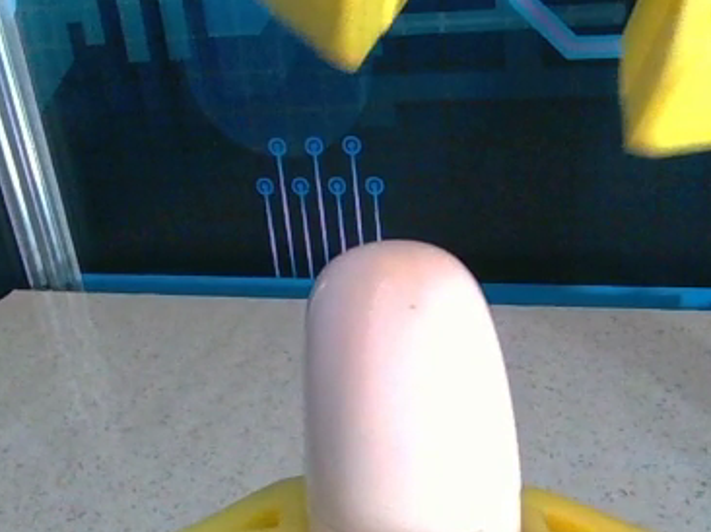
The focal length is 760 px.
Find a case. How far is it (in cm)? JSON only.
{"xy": [408, 432], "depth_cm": 6.5}
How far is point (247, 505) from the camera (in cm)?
8.0
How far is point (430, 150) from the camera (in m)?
0.681
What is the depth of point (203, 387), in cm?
57.0
